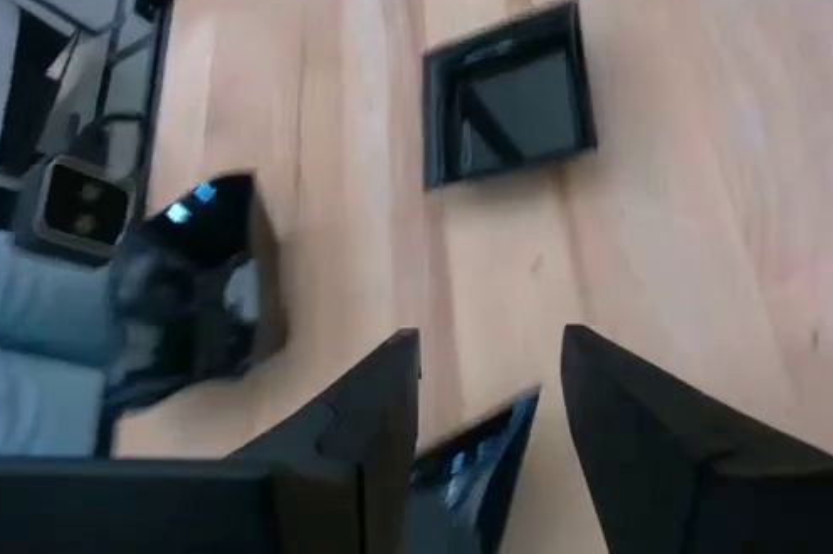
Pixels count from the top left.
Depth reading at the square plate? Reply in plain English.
I'd estimate 20.0 cm.
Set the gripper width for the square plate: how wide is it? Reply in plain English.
Around 6.2 cm across.
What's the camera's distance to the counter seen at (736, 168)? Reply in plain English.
Roughly 16.2 cm from the viewpoint.
